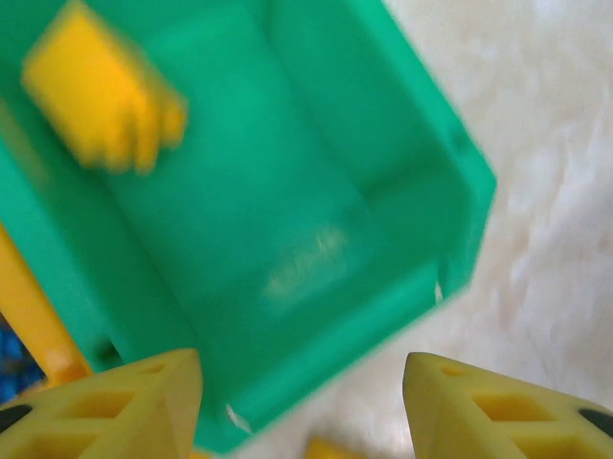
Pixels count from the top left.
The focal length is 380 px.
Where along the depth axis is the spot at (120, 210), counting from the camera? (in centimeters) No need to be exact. I'd estimate 16 centimeters.
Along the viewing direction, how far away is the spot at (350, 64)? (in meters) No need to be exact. It's roughly 0.13 meters from the lens.
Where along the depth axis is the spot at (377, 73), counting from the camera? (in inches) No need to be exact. It's roughly 5 inches from the lens.
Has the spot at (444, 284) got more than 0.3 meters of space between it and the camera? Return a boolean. false
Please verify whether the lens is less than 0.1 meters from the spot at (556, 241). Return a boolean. false
